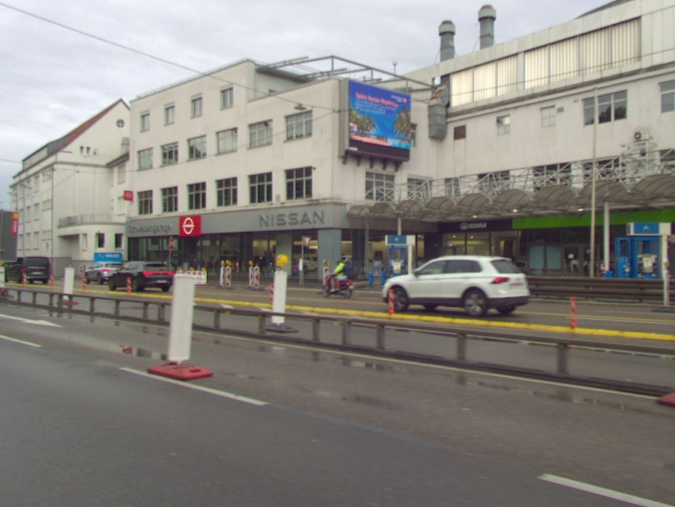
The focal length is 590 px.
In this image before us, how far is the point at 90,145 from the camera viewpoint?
75.0 meters

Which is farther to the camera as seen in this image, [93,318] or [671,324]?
[93,318]

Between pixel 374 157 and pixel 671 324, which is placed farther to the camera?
pixel 374 157

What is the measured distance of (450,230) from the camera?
150ft

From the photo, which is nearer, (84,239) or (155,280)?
(155,280)

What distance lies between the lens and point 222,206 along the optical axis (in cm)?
4792

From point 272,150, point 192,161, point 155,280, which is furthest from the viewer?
point 192,161

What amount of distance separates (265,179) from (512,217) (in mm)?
18251

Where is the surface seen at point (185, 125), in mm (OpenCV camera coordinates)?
(-13152, -10807, 51849)

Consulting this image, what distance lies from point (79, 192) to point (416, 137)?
4782cm

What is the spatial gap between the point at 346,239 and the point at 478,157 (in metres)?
12.1

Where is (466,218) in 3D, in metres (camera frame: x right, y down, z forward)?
(9.17, -2.39, 41.47)

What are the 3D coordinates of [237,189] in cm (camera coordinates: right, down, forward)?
(-778, -481, 4657)

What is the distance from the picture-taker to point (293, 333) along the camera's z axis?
12.3 m

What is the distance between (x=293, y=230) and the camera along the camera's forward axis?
4196 centimetres

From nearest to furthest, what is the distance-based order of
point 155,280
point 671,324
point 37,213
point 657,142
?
point 671,324 → point 155,280 → point 657,142 → point 37,213

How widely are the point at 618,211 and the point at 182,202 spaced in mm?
34816

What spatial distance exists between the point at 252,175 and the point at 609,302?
30033 mm

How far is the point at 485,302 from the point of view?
1556 cm

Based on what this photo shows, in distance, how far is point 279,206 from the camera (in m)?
43.1

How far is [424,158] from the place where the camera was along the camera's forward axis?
149 feet

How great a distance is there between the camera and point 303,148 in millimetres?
41529

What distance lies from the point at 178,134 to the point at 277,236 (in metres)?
13.4
